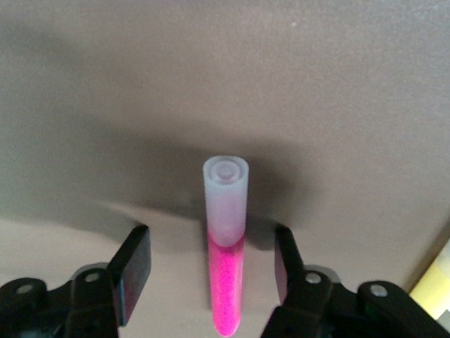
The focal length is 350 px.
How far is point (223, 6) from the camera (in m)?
0.09
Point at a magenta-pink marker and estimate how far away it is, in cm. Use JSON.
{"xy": [228, 268], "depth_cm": 14.5}
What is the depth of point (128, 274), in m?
0.13
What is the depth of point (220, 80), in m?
0.10
